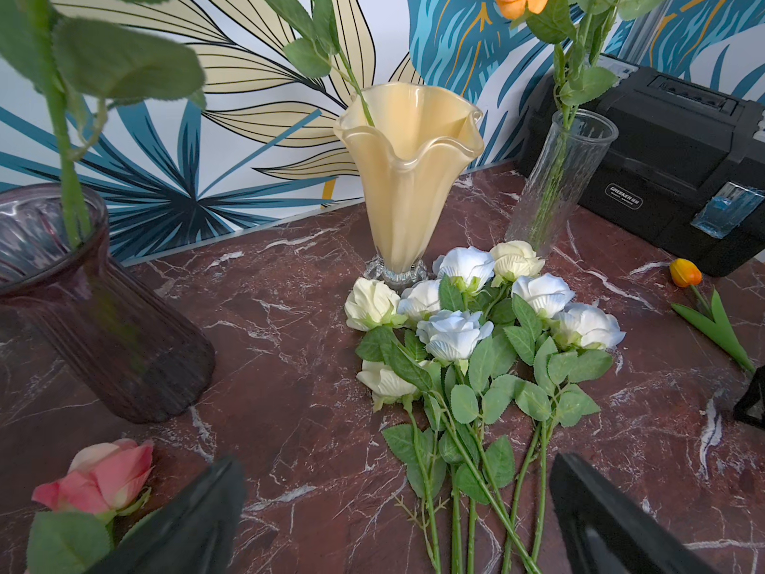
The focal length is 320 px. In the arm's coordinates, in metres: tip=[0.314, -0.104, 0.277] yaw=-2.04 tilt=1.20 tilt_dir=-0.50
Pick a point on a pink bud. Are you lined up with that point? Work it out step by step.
Pink bud: pixel (99, 476)
Going straight down, the gripper lands at: (370, 551)
Offset right in the image ≈ -0.229 m
Offset up in the image ≈ 0.041 m
Image right, in the arm's axes = (cos(yaw), sin(yaw)) = (cos(-2.04), sin(-2.04)) = (-0.452, -0.892)
Image up, in the arm's axes = (-sin(yaw), cos(yaw)) = (0.892, -0.452)
Move = offset right × image right + offset up × image up = -0.229 × (-0.452, -0.892) + 0.041 × (0.892, -0.452) = (0.140, 0.186) m
Target = tip + move = (0.314, -0.104) + (0.140, 0.186) = (0.454, 0.082) m
Length of the move = √(0.140² + 0.186²) = 0.233 m
Lined up (within 0.02 m)? 0.233 ≥ 0.02, so no
